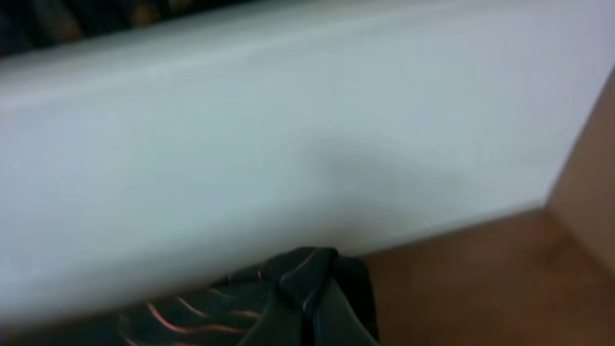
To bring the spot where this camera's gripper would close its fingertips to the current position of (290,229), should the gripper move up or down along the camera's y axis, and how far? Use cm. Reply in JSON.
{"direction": "down", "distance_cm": 4.6}

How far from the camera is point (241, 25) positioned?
0.280m

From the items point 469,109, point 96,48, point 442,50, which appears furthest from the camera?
point 469,109

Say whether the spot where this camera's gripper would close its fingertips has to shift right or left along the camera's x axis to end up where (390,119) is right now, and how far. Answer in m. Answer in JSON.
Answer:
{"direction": "right", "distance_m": 0.099}

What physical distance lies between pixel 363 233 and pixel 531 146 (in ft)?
0.871

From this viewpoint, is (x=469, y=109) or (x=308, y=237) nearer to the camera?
(x=469, y=109)

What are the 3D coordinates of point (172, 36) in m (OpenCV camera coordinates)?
(-0.117, -0.120, 0.275)

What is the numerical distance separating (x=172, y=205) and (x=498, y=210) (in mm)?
502

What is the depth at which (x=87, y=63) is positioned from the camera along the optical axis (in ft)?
0.893

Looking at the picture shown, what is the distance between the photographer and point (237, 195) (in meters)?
0.383

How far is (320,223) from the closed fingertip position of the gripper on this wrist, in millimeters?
354

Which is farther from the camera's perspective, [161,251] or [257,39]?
[161,251]

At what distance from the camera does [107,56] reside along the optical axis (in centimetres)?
27.3

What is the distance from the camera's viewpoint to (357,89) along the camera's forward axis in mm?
326

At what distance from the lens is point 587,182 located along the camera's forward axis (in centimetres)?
43.2

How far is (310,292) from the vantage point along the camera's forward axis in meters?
0.074

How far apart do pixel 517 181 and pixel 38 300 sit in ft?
2.339

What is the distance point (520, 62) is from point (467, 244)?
290mm

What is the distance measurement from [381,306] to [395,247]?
4.08 inches

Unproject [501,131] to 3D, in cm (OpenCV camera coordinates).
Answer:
(25.5, -5.2, 40.2)

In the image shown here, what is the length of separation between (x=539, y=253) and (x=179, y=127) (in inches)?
21.20

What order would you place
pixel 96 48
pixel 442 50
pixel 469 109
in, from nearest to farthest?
1. pixel 96 48
2. pixel 442 50
3. pixel 469 109

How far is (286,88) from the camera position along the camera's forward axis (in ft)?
1.023

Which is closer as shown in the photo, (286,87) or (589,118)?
(286,87)

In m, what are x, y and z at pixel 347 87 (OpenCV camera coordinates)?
(0.044, -0.087, 0.323)

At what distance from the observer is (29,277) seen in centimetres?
39.6

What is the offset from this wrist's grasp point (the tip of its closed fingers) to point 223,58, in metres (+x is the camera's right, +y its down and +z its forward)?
(-0.074, -0.138, 0.189)
